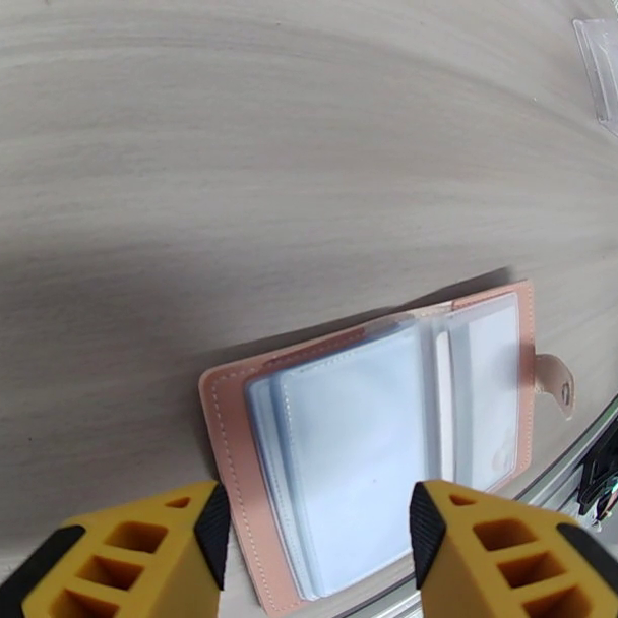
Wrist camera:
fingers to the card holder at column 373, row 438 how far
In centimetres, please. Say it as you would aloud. Five centimetres
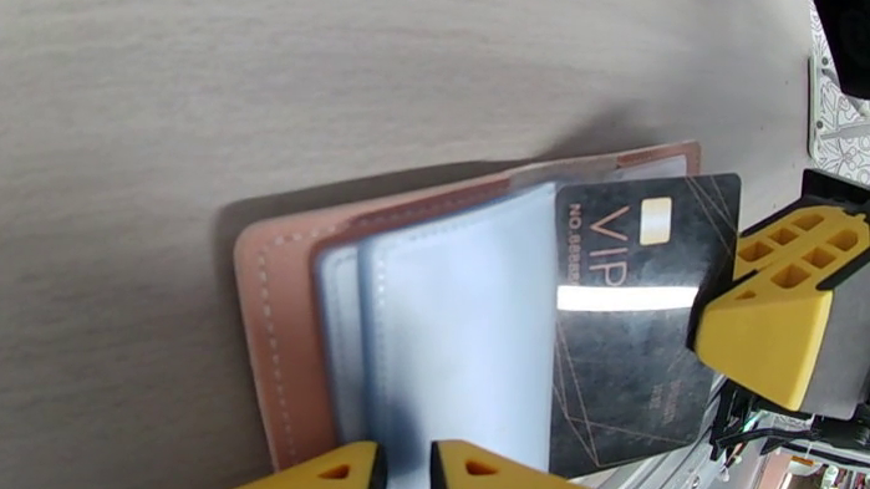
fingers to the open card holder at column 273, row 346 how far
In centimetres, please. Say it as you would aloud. Four centimetres
